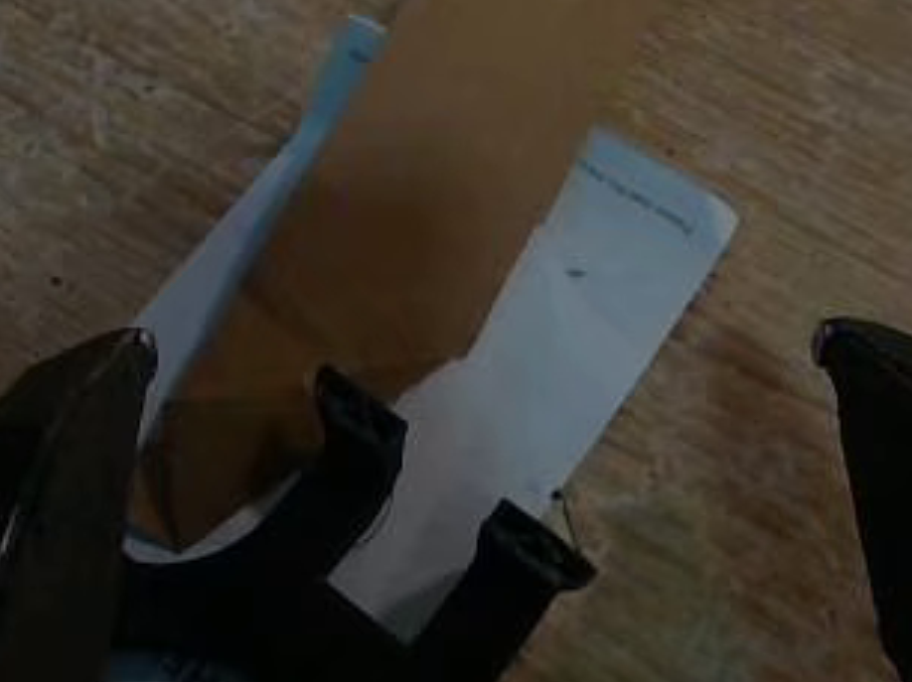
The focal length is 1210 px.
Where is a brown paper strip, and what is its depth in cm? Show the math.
Position in the image: (457, 117)
Edge pixels: (356, 88), (549, 201)
Apparent span = sqrt((549 - 356)^2 + (201 - 88)^2) = 224 px
True span: about 2.6 cm
Distance = focal length * true span / apparent span = 1210 * 2.6 / 224 = 14.0 cm
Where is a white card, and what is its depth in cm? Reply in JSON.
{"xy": [591, 281], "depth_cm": 13.4}
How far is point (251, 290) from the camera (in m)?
0.128
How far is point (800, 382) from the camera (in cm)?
13.0
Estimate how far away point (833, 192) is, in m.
0.141
